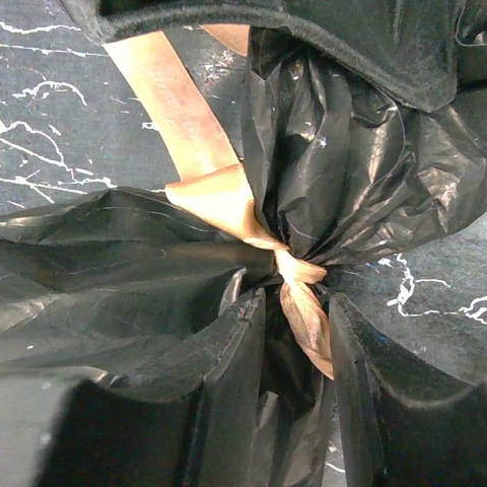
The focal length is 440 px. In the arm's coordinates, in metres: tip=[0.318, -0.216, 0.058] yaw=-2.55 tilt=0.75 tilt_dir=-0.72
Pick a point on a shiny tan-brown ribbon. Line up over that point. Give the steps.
Shiny tan-brown ribbon: at (212, 193)
Spot straight below the gripper: (294, 299)
Offset right in the picture ≈ -0.026 m
Offset up in the picture ≈ 0.036 m
Picture right, in the arm's axes = (cos(yaw), sin(yaw)) = (cos(-2.55), sin(-2.55)) = (-0.830, -0.558)
Picture up, in the arm's axes = (-sin(yaw), cos(yaw)) = (0.558, -0.830)
Move = offset right * picture right + offset up * picture up = -0.026 * (-0.830, -0.558) + 0.036 * (0.558, -0.830) = (0.042, -0.015) m
Target = tip + move = (0.318, -0.216) + (0.042, -0.015) = (0.360, -0.231) m
Length of the move = sqrt(0.042^2 + (-0.015)^2) = 0.045 m
Already lined up (within 0.02 m)? 0.045 >= 0.02, so no
